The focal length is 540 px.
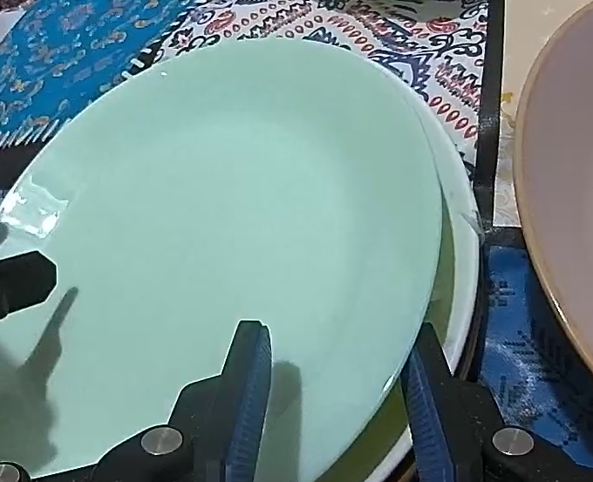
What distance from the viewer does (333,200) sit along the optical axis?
15.8 cm

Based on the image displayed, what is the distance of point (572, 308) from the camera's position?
3.91 inches

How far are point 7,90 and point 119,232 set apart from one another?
0.714 ft

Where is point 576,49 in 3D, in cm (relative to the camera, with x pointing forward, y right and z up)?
(13.1, 7.9, 5.4)

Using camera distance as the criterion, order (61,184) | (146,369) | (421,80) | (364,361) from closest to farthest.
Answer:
(364,361) < (146,369) < (421,80) < (61,184)

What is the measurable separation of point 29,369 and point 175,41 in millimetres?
171

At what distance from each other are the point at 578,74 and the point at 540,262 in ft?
0.217

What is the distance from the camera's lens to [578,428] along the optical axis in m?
0.121

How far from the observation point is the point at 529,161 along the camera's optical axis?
0.116 meters

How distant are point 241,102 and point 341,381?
4.58 inches

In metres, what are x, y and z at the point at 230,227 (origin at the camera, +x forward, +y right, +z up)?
(0.171, -0.021, 0.004)

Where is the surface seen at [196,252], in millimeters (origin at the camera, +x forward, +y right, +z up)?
(172, -32, -4)

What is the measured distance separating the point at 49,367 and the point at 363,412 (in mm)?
116

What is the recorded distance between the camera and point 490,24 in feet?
0.652

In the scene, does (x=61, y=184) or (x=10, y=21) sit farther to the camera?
(x=10, y=21)

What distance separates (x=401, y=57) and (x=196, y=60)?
0.267 feet

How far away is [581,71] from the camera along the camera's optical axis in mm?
132

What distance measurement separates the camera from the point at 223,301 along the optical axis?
158mm

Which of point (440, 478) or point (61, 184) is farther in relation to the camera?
point (61, 184)

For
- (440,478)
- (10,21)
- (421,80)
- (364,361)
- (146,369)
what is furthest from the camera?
(10,21)

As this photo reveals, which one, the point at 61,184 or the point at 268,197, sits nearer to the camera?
the point at 268,197

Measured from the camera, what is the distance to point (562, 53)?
0.130 m

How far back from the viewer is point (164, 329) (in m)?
0.161
